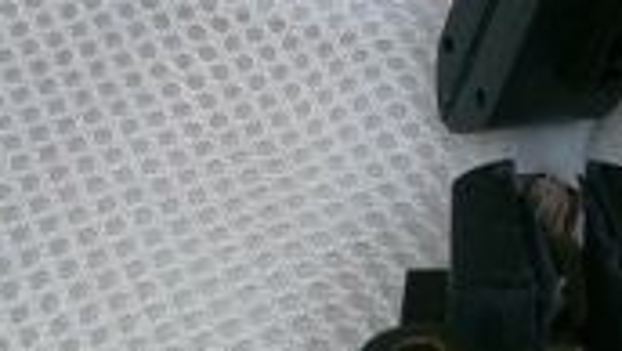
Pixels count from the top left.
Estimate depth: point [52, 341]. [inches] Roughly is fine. Estimated at 5 in.
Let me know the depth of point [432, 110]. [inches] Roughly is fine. 5 in.
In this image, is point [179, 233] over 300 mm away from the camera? no
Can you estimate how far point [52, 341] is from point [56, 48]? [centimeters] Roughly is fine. About 5 cm apart.
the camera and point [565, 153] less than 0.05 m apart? no
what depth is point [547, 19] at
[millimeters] I'd estimate 93 mm.
